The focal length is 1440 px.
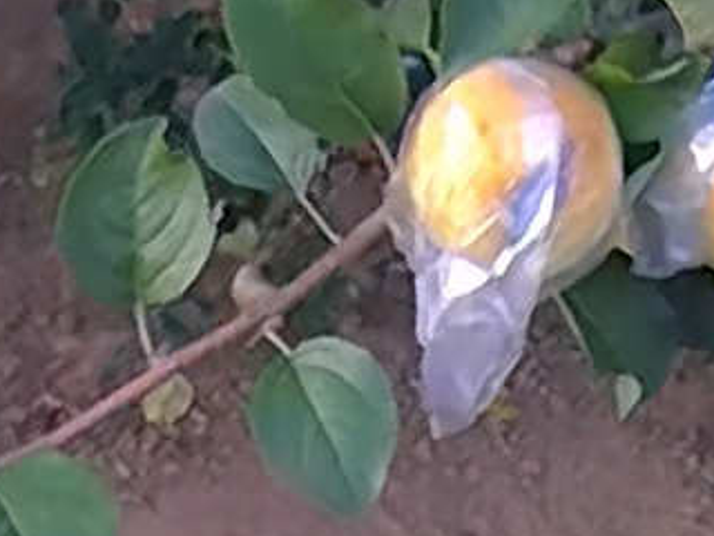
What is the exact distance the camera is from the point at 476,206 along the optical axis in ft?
1.167

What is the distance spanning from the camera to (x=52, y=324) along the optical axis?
1.920 m

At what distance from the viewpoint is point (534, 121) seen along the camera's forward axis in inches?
13.86

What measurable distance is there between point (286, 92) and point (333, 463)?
96 millimetres

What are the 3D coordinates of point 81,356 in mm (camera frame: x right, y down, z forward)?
(-342, 110, 1844)

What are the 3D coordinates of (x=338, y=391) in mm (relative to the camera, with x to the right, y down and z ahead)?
(-5, 32, 381)

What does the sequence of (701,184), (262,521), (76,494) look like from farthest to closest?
(262,521), (701,184), (76,494)

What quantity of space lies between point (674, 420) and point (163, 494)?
61.3 centimetres

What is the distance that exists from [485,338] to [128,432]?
1.436 m

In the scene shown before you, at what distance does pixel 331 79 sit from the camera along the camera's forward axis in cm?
36.4

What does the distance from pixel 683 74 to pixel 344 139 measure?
0.090 metres

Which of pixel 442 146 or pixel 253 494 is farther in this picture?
pixel 253 494

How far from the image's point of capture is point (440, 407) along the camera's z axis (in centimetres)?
39.2

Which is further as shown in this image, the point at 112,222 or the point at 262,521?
the point at 262,521

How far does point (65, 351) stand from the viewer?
1.862 meters

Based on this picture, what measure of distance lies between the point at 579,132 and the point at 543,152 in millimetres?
11

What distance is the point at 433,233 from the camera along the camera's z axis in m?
0.363

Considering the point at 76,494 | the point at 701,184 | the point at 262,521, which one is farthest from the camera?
the point at 262,521

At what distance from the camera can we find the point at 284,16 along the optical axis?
0.356 m

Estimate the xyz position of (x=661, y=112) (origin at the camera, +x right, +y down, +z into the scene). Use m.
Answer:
(0.081, -0.041, 0.378)

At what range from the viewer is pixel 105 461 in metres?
1.745

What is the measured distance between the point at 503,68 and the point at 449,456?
1396 millimetres
